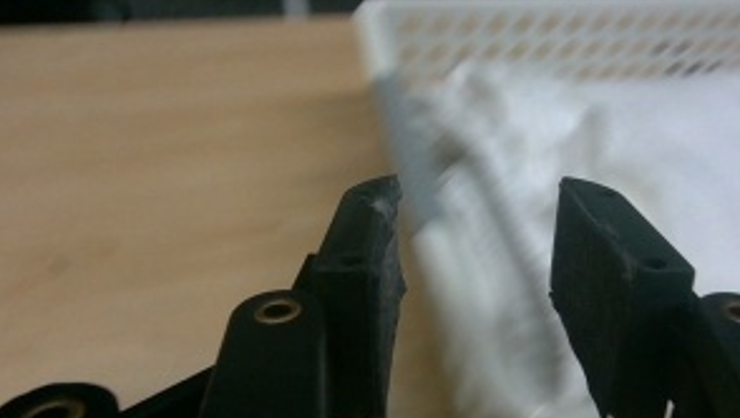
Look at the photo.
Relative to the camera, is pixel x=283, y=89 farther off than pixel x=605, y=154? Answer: yes
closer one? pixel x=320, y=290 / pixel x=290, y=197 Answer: pixel x=320, y=290
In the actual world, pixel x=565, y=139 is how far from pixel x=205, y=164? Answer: 7.3 inches
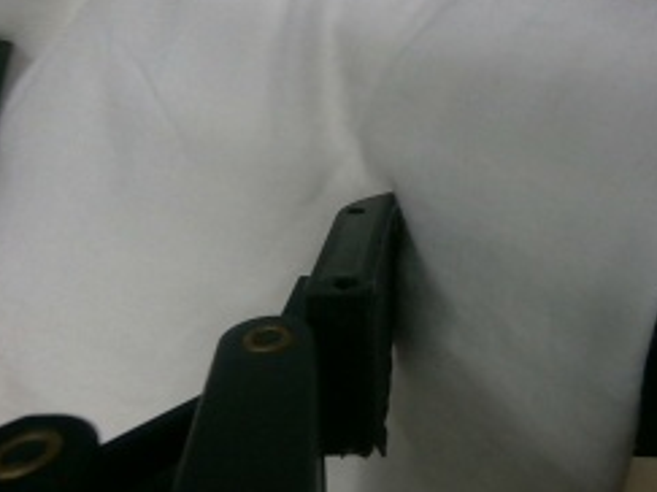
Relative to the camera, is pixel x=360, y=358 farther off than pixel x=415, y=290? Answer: no
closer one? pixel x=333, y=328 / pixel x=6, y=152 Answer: pixel x=333, y=328
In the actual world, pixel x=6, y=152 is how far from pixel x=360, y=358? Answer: 7.5 inches
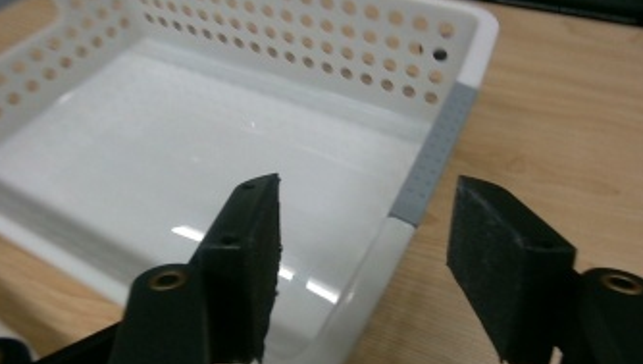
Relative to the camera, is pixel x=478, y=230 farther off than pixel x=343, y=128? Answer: no
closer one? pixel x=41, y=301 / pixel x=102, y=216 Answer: pixel x=41, y=301
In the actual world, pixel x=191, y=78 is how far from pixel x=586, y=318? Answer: 12.5 inches
